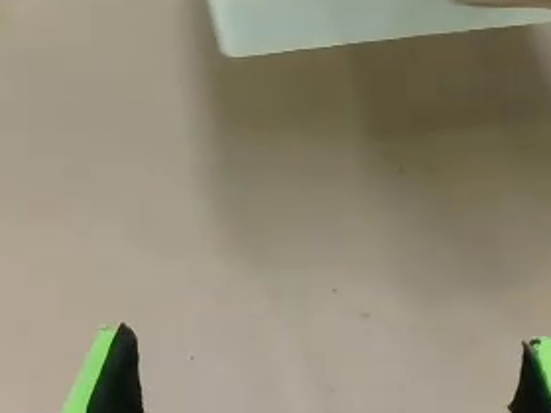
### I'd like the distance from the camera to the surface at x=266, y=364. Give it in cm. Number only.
45.5

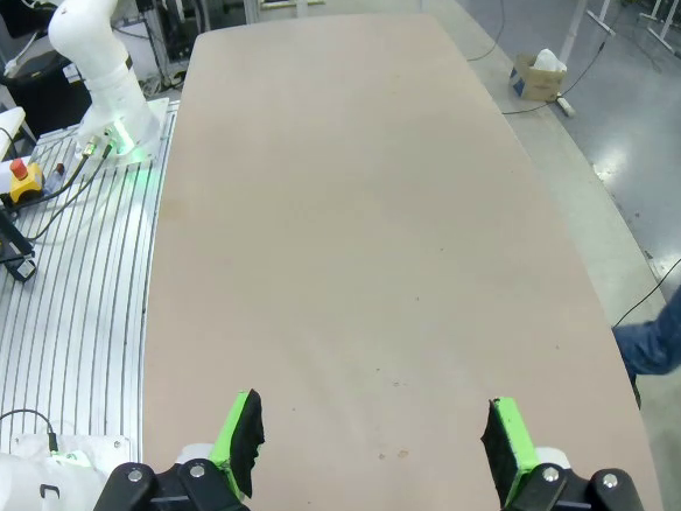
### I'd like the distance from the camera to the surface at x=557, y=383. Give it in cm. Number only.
44.2

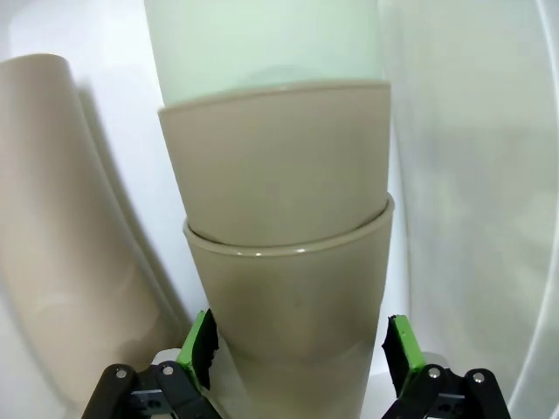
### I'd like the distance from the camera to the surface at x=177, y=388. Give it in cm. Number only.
7.5

